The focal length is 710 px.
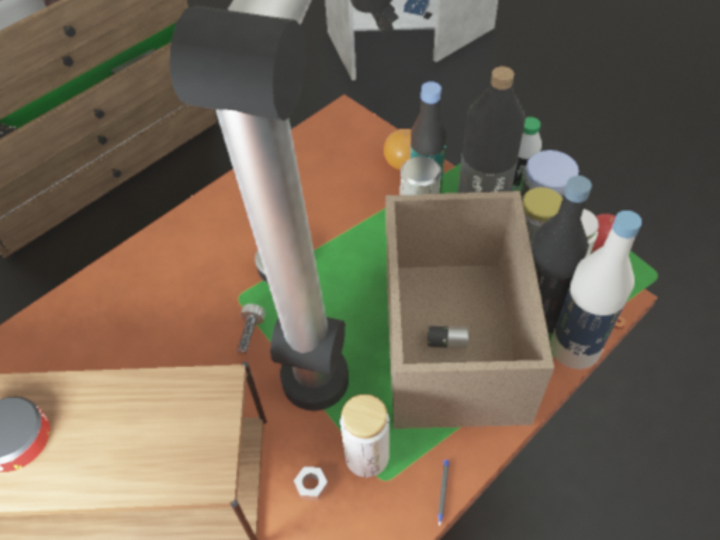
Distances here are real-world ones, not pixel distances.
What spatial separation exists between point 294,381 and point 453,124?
1611mm

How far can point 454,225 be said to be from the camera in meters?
1.112

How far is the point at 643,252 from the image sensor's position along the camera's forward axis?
2095 millimetres

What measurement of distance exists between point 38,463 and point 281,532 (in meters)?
0.319

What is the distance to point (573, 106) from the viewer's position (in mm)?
2484

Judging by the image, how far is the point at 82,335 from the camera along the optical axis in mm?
1142

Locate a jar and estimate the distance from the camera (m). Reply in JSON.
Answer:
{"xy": [366, 435], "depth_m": 0.874}

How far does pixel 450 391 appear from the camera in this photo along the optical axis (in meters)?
0.936

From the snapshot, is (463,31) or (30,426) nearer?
(30,426)

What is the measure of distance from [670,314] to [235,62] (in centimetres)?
173.7

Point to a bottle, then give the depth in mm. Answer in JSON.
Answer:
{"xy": [492, 138], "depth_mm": 1054}

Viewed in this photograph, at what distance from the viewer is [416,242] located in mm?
1144

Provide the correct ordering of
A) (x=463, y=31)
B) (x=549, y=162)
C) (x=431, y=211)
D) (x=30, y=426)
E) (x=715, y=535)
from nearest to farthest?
1. (x=30, y=426)
2. (x=431, y=211)
3. (x=549, y=162)
4. (x=715, y=535)
5. (x=463, y=31)

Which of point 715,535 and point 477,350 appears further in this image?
point 715,535

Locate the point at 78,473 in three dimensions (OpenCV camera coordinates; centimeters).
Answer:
(-32.8, 23.6, 82.6)

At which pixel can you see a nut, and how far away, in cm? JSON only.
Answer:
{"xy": [307, 476], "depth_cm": 97.8}

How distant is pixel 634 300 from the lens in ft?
3.766

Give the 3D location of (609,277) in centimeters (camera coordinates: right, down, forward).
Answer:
(32.0, 1.0, 91.1)

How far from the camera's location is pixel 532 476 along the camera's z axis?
1703mm

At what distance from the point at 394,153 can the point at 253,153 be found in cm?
69.6

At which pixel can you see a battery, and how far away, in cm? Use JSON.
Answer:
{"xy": [447, 336], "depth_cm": 107.9}
